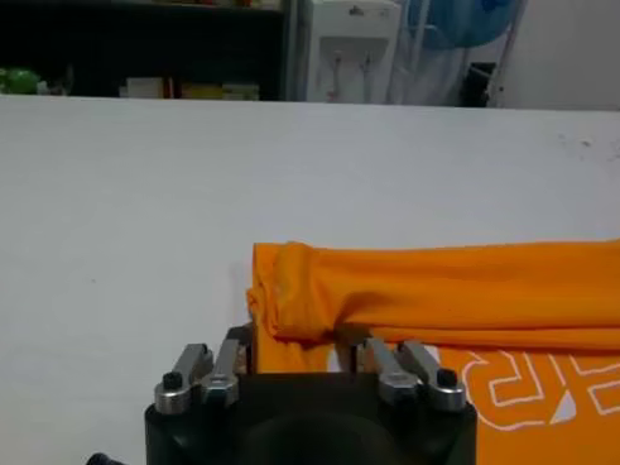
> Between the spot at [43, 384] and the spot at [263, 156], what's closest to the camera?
the spot at [43, 384]
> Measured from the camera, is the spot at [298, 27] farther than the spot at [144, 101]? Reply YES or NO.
YES
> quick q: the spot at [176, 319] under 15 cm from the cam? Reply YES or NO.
NO
